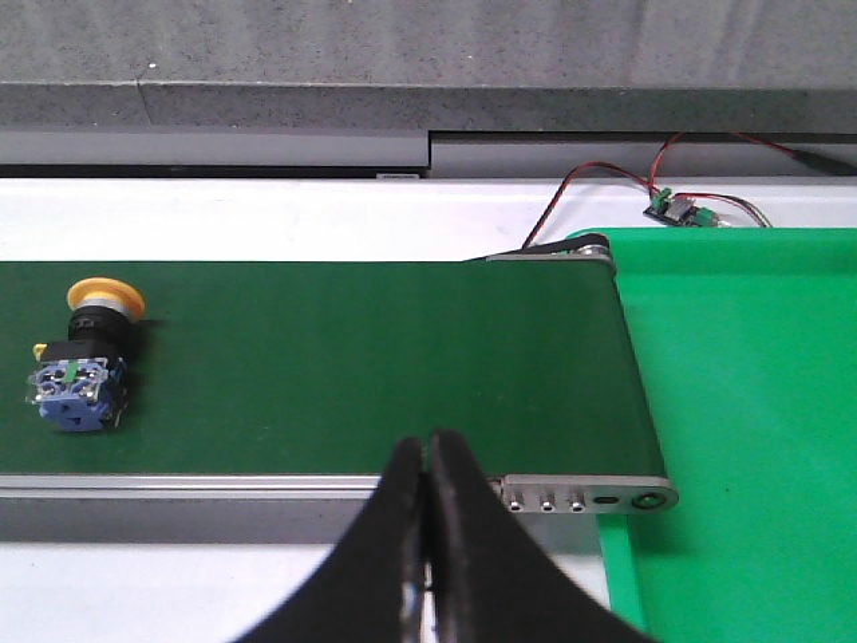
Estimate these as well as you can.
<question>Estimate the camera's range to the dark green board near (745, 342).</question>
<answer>441 mm.</answer>
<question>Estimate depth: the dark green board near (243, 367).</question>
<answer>352 mm.</answer>
